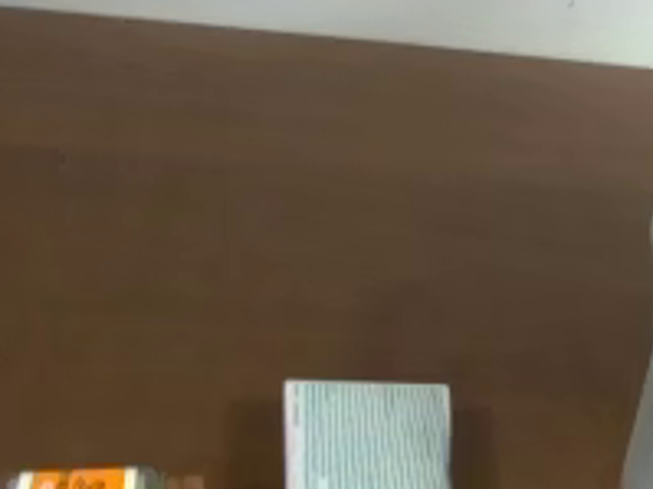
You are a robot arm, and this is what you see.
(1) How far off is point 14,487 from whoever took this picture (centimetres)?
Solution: Its depth is about 27.3 cm.
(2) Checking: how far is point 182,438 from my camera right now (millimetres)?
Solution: Approximately 345 mm.
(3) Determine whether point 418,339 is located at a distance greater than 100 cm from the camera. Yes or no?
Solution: No
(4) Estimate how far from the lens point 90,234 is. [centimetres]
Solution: Roughly 43.8 cm from the viewpoint.
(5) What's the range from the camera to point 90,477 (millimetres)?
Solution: Somewhere near 272 mm.
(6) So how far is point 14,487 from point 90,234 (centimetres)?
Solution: Approximately 17.7 cm.
